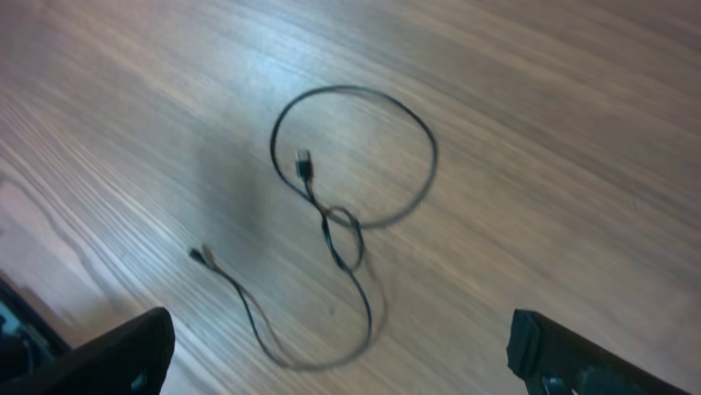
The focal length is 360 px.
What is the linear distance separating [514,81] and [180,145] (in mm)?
383

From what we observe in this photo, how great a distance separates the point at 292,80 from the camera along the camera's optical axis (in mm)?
402

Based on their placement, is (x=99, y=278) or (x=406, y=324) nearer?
(x=406, y=324)

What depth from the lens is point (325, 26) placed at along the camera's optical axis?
39.6cm

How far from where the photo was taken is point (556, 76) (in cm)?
33.0

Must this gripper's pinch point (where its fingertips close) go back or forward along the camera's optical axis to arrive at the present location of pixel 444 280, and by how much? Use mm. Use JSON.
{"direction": "forward", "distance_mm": 250}

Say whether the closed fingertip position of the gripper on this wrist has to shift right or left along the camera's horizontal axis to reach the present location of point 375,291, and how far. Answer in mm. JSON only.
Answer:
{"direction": "right", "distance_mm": 29}

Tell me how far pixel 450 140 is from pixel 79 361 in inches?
13.23

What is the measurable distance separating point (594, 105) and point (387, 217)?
215 mm

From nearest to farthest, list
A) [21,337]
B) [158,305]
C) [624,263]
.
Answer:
[624,263] → [158,305] → [21,337]

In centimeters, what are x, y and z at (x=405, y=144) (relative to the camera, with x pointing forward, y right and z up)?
(36.3, 6.0, 5.3)

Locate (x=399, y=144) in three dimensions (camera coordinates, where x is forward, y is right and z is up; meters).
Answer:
(0.365, 0.054, 0.054)

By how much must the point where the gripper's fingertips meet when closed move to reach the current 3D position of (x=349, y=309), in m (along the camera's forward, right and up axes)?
(0.273, 0.003, -0.082)

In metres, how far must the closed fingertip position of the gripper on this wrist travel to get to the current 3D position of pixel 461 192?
0.277

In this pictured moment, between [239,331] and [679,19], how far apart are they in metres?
0.521

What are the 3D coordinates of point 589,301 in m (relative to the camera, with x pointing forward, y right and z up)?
(0.311, 0.214, -0.092)

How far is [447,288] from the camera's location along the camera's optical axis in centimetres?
34.3

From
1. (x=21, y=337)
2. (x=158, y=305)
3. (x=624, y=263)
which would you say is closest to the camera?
(x=624, y=263)

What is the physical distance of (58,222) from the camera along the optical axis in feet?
1.591

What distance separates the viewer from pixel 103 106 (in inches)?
18.76

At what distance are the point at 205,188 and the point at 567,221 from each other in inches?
15.17

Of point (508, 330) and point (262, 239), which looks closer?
point (508, 330)

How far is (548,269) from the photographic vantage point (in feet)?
1.053

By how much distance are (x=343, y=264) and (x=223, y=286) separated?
0.480 ft

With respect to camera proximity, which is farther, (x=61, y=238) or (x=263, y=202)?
(x=61, y=238)

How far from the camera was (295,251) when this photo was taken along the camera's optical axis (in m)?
0.388

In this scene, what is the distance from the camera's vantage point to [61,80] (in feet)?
1.642
